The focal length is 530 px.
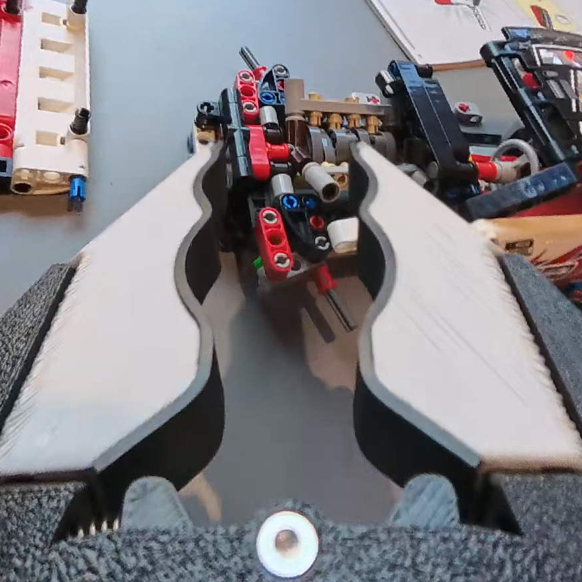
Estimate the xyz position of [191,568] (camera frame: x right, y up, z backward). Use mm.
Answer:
(-9, -25, -55)

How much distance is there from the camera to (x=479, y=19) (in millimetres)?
309

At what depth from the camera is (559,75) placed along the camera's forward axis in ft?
0.601

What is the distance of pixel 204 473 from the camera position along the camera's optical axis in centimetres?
16.4

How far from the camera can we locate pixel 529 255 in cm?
17.8

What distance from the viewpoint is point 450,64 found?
281mm

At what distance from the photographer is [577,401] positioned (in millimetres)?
74

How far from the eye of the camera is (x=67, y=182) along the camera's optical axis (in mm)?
176

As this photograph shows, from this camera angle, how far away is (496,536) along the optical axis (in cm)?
5.7

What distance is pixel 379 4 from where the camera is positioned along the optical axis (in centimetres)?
28.6
